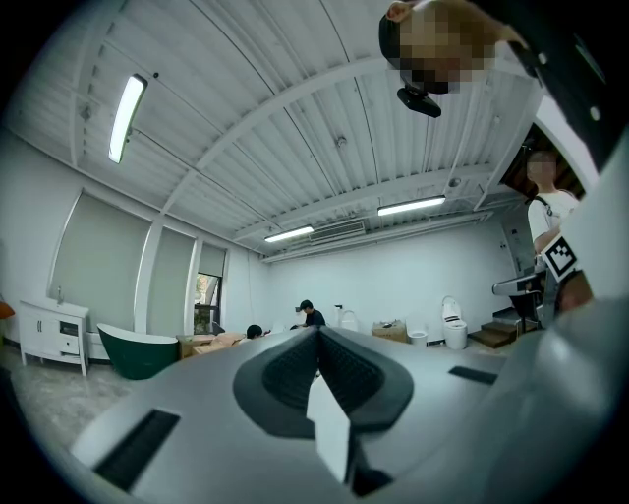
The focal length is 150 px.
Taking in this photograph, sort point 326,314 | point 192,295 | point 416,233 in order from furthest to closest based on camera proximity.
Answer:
point 326,314
point 416,233
point 192,295

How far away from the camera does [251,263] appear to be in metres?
4.049

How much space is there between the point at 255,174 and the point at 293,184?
0.579 m

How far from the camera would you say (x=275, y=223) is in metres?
2.824

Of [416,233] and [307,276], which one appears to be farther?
[307,276]

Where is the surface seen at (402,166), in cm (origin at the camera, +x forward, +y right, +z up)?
(179.3, 126.8, 124.2)

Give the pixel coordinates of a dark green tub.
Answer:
(138, 354)

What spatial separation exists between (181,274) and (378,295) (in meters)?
4.243

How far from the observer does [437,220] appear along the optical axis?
2632mm

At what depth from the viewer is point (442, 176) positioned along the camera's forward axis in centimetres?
169.0

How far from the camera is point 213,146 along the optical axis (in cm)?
120.7

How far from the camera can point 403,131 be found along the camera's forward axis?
128.8 cm

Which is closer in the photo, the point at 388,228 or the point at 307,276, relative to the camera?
the point at 388,228

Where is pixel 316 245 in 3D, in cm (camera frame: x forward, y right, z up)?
(368.8, 5.6, 17.7)

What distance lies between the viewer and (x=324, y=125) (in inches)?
50.56

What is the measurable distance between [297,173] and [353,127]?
0.945 meters

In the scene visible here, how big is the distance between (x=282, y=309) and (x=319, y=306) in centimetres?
116.6

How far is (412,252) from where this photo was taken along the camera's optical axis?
3.035m
